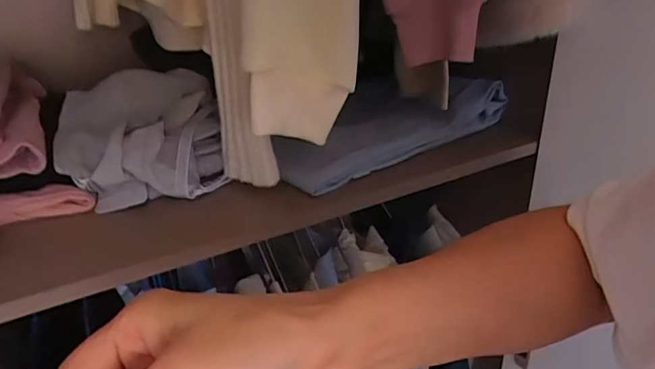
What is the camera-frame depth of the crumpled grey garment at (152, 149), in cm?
57.8
